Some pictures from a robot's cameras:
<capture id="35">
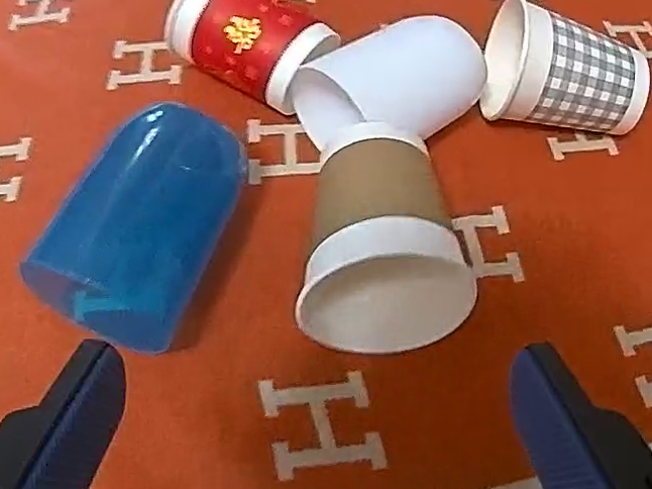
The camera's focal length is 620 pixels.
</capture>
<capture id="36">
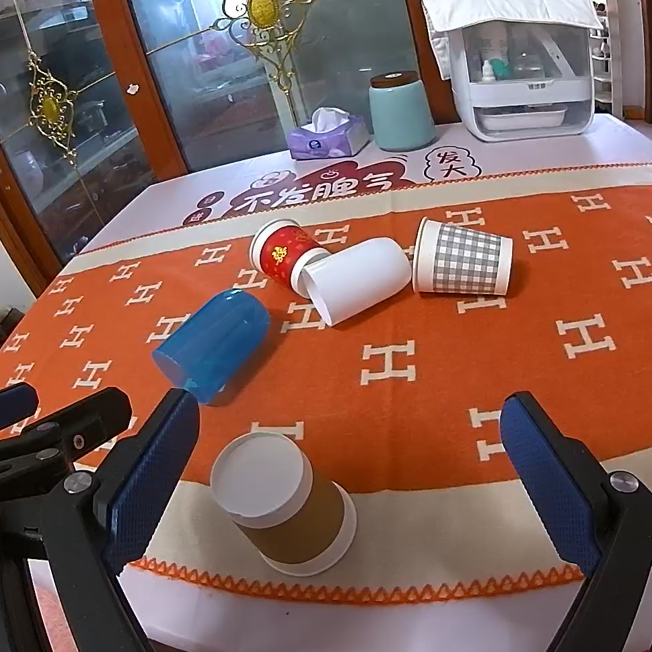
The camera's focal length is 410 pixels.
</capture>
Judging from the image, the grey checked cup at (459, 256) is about 89 millimeters long.
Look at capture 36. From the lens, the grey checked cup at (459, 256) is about 357 millimeters away.
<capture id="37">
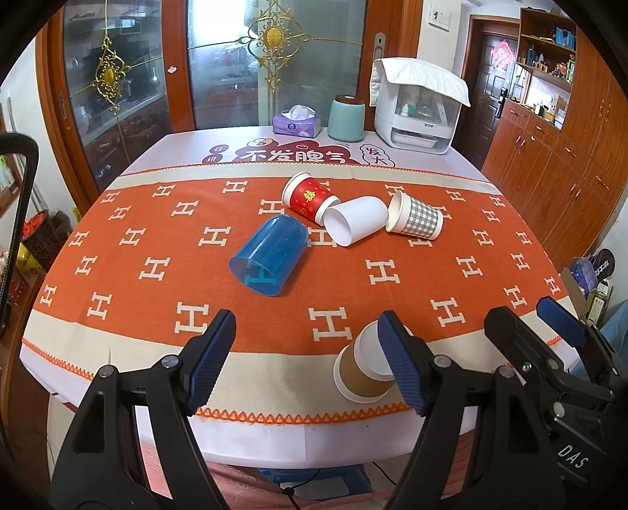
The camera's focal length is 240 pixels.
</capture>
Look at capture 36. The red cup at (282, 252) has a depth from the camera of 426 millimeters.
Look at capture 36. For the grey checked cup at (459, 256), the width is 62 millimeters.
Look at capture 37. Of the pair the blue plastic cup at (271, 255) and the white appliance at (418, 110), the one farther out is the white appliance.
